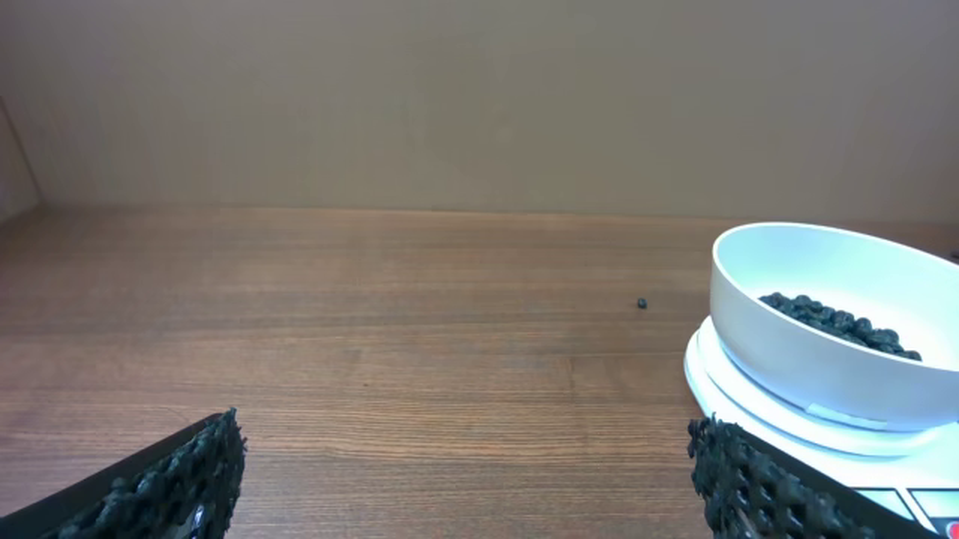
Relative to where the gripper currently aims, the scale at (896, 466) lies 9.2 inches right and 5.7 inches down.
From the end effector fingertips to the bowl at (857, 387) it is 9.5 inches.
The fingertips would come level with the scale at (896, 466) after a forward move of 4.9 inches.
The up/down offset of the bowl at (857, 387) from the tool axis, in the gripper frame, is 3.4 inches down.
